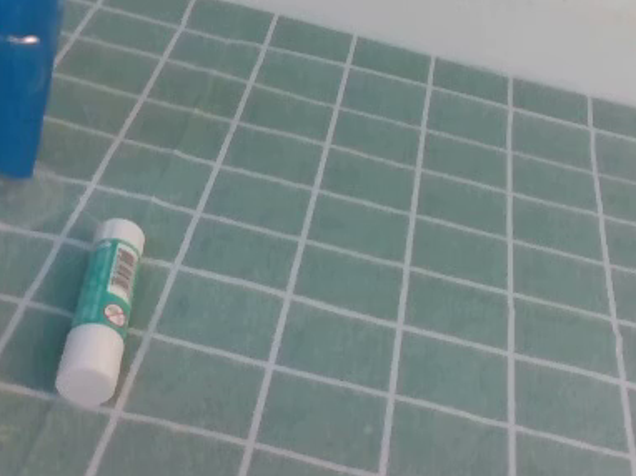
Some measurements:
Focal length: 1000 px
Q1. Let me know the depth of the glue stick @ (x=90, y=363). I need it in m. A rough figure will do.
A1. Approximately 0.34 meters.

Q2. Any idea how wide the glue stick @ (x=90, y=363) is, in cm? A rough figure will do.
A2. 2 centimeters, roughly.

